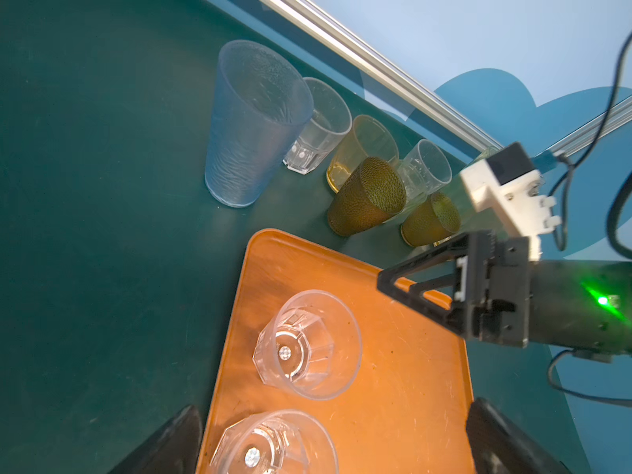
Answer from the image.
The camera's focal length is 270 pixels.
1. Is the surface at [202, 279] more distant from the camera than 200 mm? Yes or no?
yes
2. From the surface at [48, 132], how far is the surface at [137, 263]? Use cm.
approximately 13.9 cm
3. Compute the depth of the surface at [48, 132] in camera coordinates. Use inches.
approximately 10.6 in
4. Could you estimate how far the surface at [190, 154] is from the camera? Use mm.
approximately 329 mm
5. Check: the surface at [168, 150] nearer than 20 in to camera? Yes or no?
yes
